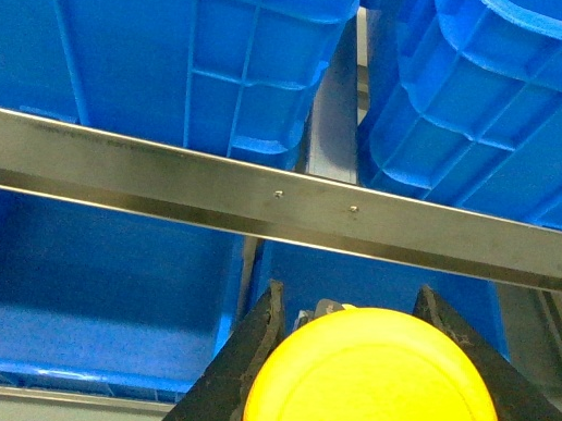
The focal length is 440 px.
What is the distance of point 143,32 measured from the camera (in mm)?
221

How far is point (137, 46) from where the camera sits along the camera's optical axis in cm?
22.9

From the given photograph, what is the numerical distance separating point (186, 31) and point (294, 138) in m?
0.10

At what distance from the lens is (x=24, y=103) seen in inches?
10.79

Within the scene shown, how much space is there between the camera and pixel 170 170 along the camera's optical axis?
0.30m

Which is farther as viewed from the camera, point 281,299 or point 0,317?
point 0,317

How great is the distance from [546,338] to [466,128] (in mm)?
861

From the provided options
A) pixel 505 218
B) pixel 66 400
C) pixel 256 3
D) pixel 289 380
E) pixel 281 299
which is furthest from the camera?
pixel 66 400

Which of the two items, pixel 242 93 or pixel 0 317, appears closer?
pixel 242 93

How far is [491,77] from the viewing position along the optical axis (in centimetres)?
22.4

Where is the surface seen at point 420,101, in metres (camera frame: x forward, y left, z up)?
(0.257, -0.084, 0.066)

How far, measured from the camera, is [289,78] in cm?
24.2

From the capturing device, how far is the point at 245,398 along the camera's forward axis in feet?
0.22

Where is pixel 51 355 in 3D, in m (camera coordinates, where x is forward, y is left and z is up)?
(0.712, 0.359, -0.228)

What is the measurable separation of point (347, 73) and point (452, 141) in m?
0.14

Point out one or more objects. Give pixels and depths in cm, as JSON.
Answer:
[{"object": "yellow button", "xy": [373, 382], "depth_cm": 6.2}]

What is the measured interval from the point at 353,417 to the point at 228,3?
19.3cm

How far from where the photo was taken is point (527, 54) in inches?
8.21
